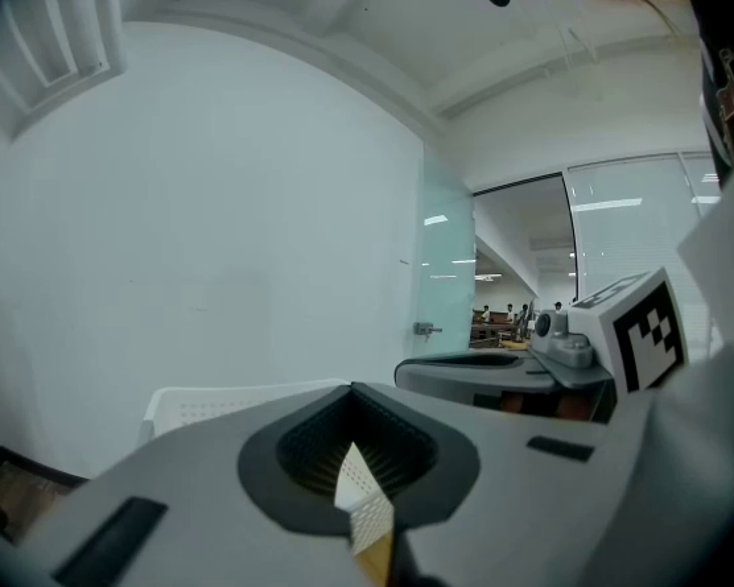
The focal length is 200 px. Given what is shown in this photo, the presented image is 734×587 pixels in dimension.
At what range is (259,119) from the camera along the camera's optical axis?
64.7 cm

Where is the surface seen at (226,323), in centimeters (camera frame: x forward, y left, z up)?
(64.6, 52.6, -11.9)

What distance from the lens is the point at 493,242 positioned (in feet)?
9.087

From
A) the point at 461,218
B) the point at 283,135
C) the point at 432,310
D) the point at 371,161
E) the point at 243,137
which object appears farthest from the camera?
the point at 461,218

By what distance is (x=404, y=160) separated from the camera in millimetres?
1249

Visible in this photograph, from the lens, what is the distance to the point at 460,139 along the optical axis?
1.897 meters

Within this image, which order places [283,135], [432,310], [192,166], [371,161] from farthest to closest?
[432,310], [371,161], [283,135], [192,166]

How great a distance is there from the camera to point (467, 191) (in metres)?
1.773

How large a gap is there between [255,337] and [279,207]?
0.548 m

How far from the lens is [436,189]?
56.85 inches

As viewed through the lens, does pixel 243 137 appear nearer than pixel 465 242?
Yes

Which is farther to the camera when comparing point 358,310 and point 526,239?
point 526,239

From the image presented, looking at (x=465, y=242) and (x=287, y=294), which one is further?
(x=465, y=242)

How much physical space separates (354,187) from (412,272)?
63.9 cm

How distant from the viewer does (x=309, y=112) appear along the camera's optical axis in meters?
0.794

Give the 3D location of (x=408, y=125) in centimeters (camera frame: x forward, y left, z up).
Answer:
(160.4, -43.9, 165.3)

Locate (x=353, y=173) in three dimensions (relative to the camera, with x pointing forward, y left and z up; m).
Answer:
(0.983, 0.069, 0.657)

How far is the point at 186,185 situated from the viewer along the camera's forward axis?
0.515m

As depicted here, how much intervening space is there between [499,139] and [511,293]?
3.442 metres

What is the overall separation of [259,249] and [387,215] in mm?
762

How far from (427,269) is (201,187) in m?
1.352

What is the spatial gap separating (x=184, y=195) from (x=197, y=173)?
10.4 centimetres

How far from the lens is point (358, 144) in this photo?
998 millimetres
